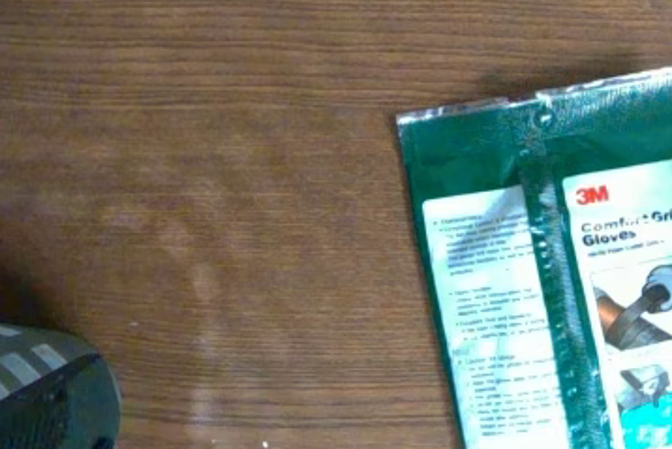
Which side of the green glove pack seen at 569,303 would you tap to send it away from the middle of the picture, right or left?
Left.

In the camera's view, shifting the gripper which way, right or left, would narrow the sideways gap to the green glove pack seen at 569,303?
Right.

